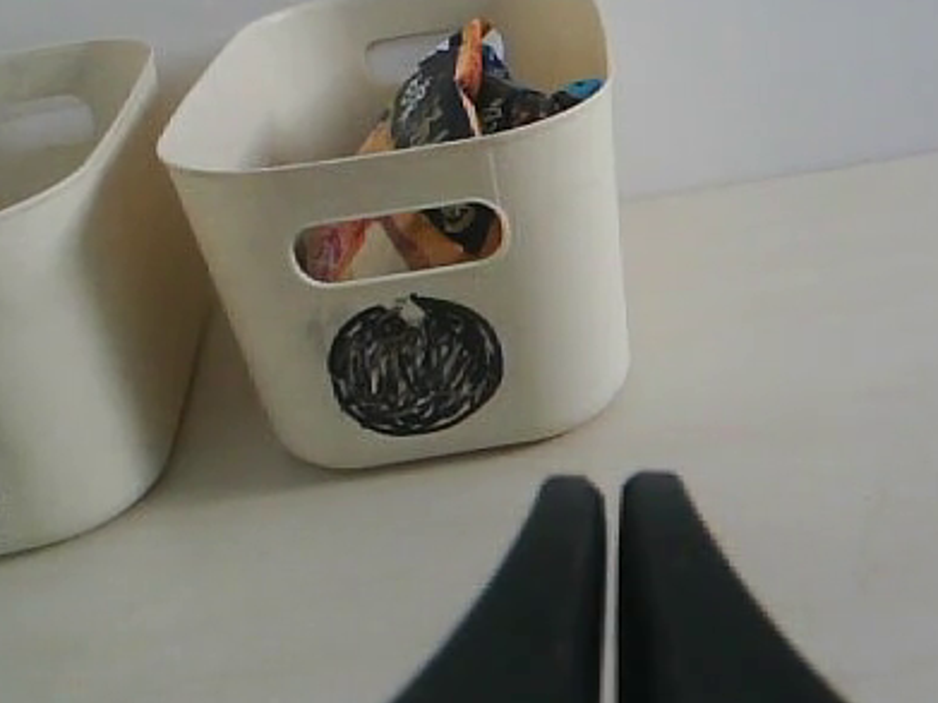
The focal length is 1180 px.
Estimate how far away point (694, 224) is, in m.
0.65
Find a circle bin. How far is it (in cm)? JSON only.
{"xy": [267, 133], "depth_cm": 59.6}
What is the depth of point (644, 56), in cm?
65.6
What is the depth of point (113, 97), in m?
0.62
